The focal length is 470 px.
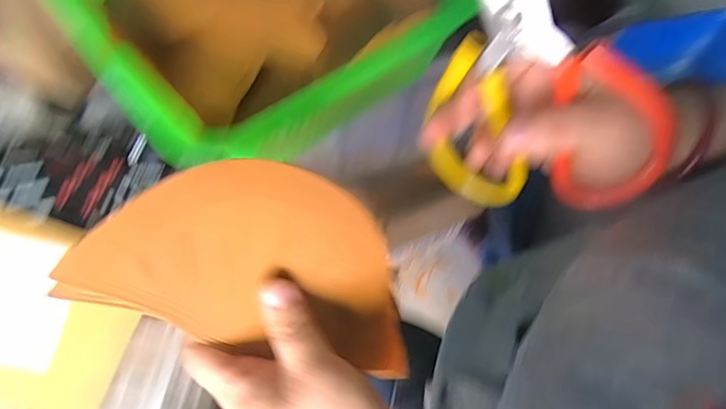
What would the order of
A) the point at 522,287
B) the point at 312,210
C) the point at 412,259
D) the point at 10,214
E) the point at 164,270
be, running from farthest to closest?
the point at 412,259 > the point at 10,214 > the point at 522,287 > the point at 312,210 > the point at 164,270

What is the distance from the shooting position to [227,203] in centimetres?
22.9

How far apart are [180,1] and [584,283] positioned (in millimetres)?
361

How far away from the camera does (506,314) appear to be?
12.50 inches

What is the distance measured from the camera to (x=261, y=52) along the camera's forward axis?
37.7 cm

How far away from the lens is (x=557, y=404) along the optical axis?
19.2 cm

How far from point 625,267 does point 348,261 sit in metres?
0.138

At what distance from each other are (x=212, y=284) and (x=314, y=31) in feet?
0.706

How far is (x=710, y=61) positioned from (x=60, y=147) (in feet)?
4.191

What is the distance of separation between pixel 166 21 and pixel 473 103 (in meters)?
0.279

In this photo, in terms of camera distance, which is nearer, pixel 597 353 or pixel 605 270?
pixel 597 353

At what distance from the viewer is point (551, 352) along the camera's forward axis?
221mm

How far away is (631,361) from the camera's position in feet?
0.607

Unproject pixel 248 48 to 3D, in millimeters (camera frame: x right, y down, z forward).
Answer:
(-93, -127, 380)

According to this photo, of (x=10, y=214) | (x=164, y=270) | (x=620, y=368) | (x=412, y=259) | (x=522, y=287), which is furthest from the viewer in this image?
(x=412, y=259)

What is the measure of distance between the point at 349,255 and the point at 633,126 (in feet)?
0.518

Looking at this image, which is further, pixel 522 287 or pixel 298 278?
pixel 522 287

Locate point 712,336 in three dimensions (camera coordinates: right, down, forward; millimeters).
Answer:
(131, 49, 175)

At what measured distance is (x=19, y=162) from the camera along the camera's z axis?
586 mm

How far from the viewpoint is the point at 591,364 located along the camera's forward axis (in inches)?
7.71

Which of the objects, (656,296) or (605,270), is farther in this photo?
(605,270)

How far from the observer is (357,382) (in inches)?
9.18

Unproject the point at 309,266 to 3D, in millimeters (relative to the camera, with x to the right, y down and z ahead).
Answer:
(-29, 33, 253)
